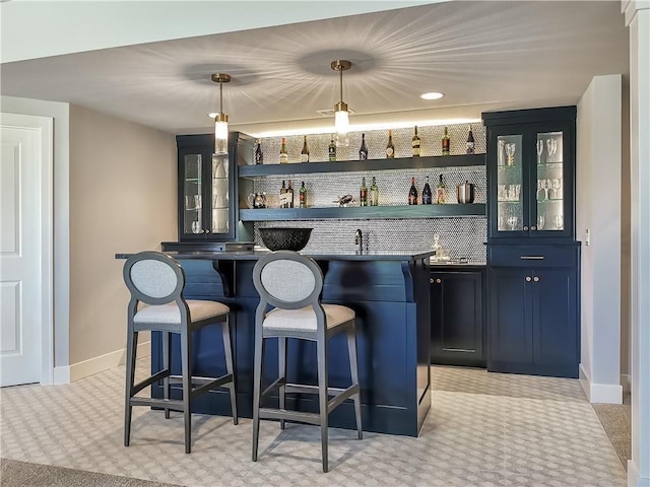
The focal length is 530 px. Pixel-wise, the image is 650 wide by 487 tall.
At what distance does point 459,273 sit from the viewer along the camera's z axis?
4773 mm

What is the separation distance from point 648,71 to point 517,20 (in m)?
0.74

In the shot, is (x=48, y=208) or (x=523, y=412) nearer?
(x=523, y=412)

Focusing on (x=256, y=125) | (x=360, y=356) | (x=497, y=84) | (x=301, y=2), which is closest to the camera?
(x=301, y=2)

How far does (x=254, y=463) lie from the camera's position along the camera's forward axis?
9.11 feet

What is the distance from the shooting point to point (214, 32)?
9.53 ft

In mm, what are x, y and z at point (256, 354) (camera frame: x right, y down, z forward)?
(-365, 592, 2846)

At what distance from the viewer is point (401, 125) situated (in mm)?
5316

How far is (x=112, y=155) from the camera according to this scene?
16.1ft

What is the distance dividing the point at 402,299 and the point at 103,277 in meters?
2.91

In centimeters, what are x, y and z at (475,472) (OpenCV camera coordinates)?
(75, 114, 267)

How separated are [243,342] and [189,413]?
0.65 meters

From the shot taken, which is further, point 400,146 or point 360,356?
point 400,146

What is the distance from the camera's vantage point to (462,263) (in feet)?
16.7

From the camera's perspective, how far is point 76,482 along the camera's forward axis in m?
2.56

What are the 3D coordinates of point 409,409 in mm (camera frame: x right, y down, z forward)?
(496, 971, 3123)

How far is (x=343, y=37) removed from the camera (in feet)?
9.73

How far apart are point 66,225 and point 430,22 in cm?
325

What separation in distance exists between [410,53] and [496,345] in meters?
2.66

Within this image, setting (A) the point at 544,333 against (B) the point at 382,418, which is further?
(A) the point at 544,333

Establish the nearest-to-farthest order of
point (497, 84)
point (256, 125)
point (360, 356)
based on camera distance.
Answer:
point (360, 356) < point (497, 84) < point (256, 125)

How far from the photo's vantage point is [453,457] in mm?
2844

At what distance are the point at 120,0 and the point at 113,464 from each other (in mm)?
2587
